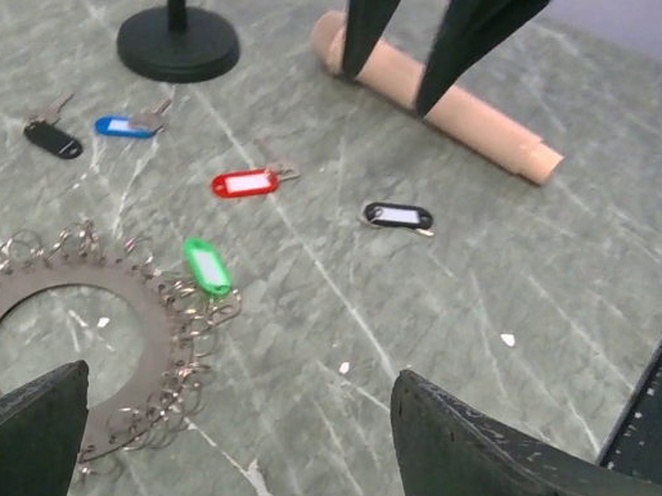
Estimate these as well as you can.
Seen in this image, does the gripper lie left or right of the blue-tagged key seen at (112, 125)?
right

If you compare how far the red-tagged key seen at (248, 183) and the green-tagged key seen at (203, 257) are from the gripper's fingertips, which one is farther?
the red-tagged key

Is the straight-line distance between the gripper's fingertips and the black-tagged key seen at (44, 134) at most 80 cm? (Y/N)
Y

